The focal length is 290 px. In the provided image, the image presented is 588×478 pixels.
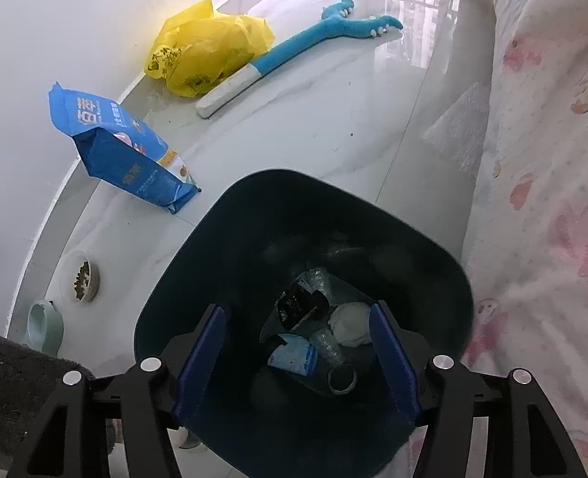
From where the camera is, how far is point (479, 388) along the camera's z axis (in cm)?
6.4

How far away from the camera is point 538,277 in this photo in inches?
4.28

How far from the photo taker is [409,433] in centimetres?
14.8

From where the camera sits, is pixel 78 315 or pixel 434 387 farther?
pixel 78 315

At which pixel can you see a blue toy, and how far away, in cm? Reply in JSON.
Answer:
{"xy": [312, 42], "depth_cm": 65.8}

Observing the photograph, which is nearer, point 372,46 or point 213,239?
point 213,239

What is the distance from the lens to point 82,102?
14.09 inches

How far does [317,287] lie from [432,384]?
1.236ft

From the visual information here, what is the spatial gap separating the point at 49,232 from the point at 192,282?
66.4 cm

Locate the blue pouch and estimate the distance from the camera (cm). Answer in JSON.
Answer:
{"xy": [120, 145], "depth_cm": 37.5}

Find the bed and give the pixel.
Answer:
[578, 150]

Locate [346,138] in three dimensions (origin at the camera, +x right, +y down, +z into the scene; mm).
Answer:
(106, -204, 556)

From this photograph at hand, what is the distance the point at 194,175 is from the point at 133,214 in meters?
0.181

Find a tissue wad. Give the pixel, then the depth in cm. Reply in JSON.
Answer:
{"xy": [347, 323], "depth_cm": 41.2}

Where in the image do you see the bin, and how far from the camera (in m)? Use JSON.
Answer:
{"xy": [251, 206], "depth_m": 0.255}

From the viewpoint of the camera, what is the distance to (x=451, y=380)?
64 mm

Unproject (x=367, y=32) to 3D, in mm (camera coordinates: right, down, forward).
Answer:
(205, -575, 632)

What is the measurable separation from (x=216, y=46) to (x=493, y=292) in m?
0.725

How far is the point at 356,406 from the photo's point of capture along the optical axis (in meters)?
0.357

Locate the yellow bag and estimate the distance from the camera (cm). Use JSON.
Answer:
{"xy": [204, 47], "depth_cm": 55.6}

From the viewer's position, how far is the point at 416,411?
6.1 cm

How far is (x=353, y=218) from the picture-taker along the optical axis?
0.229 meters

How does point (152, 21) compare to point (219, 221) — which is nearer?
point (219, 221)
